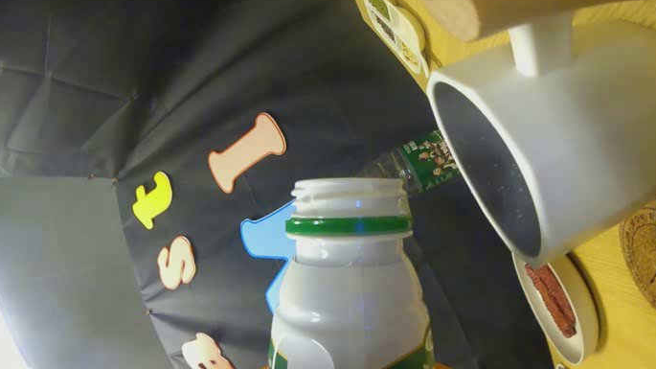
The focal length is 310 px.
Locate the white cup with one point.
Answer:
(578, 147)

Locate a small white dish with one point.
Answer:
(561, 305)

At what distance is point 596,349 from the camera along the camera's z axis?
178 millimetres

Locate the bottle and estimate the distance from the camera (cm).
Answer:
(350,348), 7.2 cm

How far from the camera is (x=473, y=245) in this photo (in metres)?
0.627

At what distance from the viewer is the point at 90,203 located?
44.05 inches

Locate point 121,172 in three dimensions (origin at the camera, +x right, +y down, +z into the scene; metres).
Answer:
(-0.857, -0.095, 1.104)

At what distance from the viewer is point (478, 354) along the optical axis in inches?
21.79

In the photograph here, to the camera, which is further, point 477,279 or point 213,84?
point 213,84

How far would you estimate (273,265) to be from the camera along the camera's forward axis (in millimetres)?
830

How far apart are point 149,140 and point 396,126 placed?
0.861 m

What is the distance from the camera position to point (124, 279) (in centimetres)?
108.6

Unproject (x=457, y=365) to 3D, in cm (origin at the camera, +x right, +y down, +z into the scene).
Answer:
(29.8, 47.6, 56.9)

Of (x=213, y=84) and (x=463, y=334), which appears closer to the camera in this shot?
(x=463, y=334)

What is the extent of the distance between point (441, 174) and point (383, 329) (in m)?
0.284

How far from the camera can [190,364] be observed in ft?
3.002

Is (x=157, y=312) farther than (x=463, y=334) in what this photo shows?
Yes

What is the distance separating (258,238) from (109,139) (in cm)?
72.9

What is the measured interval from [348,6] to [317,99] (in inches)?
13.16

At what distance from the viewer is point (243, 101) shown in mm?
908
